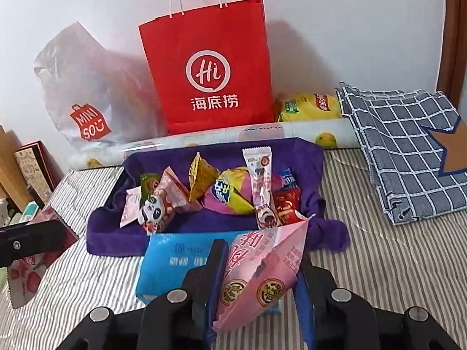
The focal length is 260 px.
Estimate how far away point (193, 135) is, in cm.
48.3
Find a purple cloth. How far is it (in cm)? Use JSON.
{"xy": [298, 155], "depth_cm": 44.3}
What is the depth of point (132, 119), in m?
0.495
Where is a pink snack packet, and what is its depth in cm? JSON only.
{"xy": [263, 263], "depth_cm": 9.3}
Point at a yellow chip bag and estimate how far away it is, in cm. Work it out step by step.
Position in the image: (202, 174)
Endpoints: (188, 171), (208, 189)
Size in the image = √((208 - 188)² + (189 - 171)²) = 27 px
True size ≈ 4.1 cm
Depth = focal length · true size / size in the image = 260 · 4.1 / 27 = 39.5 cm
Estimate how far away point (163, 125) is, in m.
0.563
